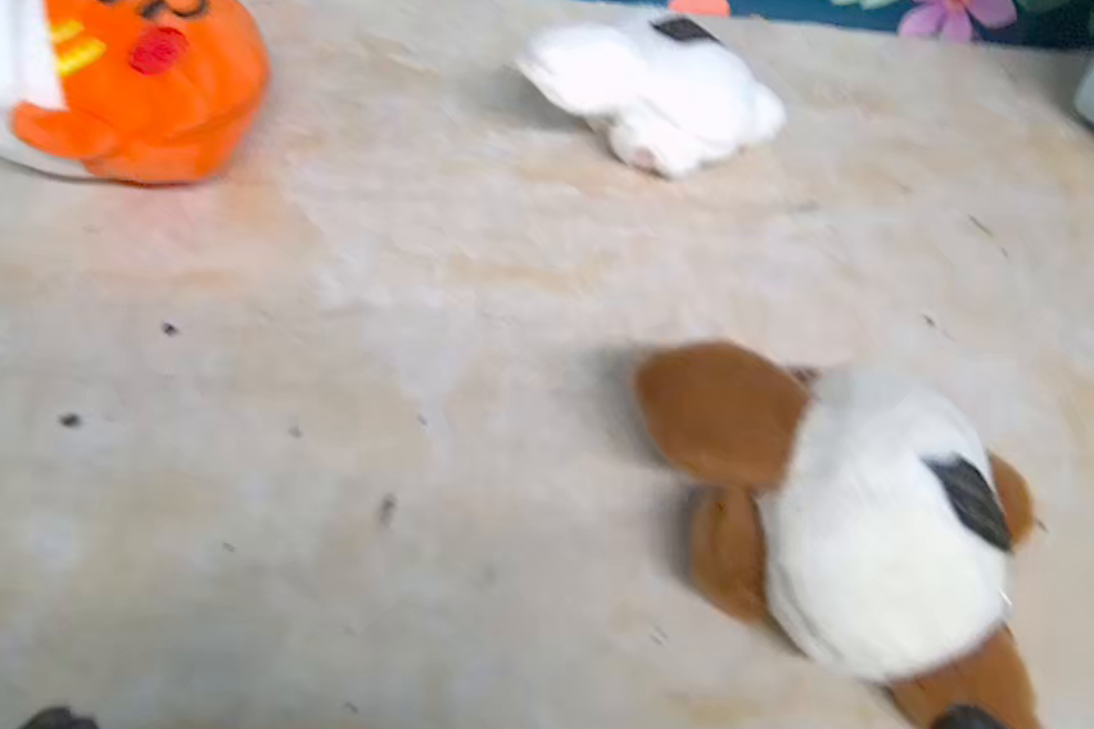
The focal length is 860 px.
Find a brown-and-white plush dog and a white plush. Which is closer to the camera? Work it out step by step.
Brown-and-white plush dog: at (869, 528), depth ≈ 17.9 cm
White plush: at (651, 91), depth ≈ 29.9 cm
Compare the depths: 17.9 < 29.9
Closer: brown-and-white plush dog
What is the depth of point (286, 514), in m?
0.211
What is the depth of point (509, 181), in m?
0.311
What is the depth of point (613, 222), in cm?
29.8
